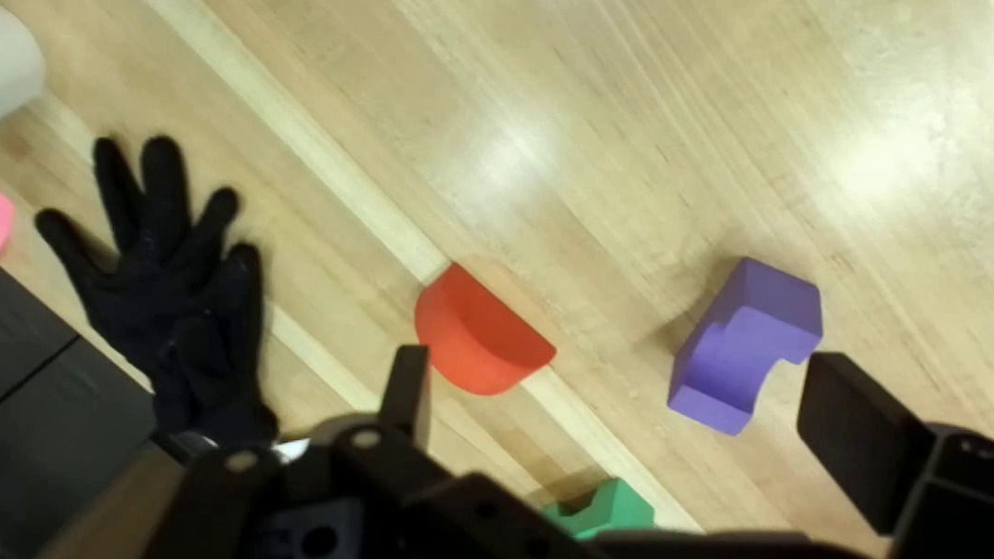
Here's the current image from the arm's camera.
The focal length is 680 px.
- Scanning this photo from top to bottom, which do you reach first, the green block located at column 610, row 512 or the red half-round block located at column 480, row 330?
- The red half-round block.
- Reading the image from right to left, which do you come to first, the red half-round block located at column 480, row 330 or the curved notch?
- The curved notch.
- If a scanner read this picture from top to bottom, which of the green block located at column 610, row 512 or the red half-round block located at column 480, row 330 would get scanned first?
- The red half-round block.
